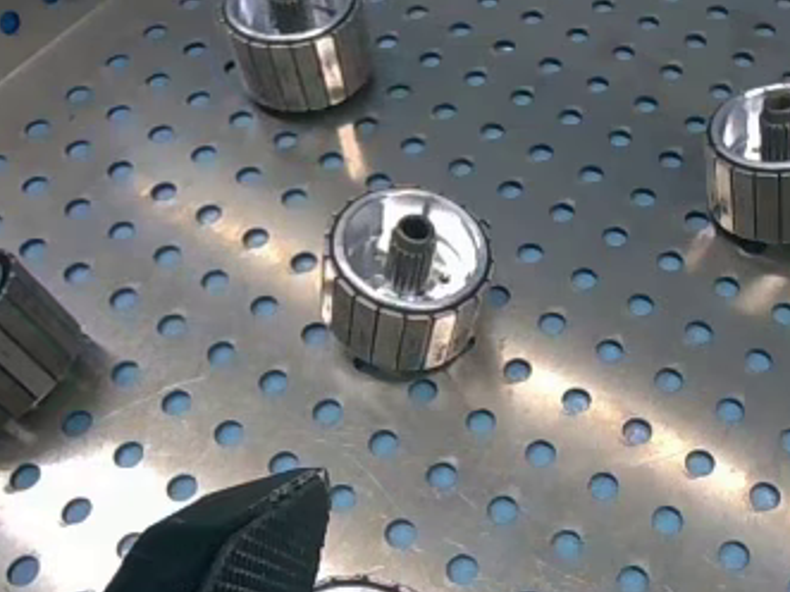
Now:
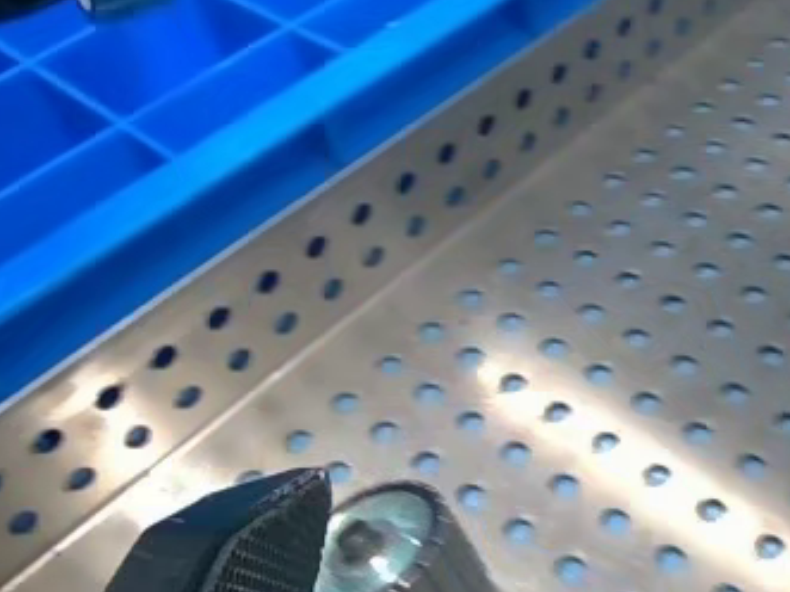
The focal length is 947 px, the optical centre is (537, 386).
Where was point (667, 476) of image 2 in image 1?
[266, 234]
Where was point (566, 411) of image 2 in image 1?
[174, 188]
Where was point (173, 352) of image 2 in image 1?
out of view
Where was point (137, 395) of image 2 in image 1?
out of view
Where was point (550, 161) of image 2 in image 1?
out of view
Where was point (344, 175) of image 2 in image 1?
out of view
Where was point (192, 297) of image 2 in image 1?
out of view
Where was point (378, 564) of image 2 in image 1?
out of view
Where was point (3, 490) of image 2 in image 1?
out of view
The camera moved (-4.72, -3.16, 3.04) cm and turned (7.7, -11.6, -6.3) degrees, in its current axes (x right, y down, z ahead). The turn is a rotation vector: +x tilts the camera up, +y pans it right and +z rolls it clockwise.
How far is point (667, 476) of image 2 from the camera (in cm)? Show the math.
Match in image 1: (266, 234)
Lens distortion: small
Without the rotation = (266, 234) rotated by (-7.7, 11.6, 6.3) degrees = (477, 349)
Disparity in x = 477 - 667 = -190 px
Pixels from centre = 477 - 537 = -60 px
Depth = (focal length * move right - pixels from centre * move ahead) / disparity = (947 * (-4.72) - (-60) * 3.04) / (-190) = (-4469.84 - (-182.4)) / (-190) = -4287.44 / (-190) = 22.6 cm
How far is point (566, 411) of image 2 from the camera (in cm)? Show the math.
Match in image 1: (174, 188)
Lens distortion: small
Without the rotation = (174, 188) rotated by (-7.7, 11.6, 6.3) degrees = (401, 299)
Disparity in x = 401 - 566 = -165 px
Pixels from centre = 401 - 537 = -136 px
Depth = (focal length * move right - pixels from centre * move ahead) / disparity = (947 * (-4.72) - (-136) * 3.04) / (-165) = (-4469.84 - (-413.44)) / (-165) = -4056.4 / (-165) = 24.6 cm
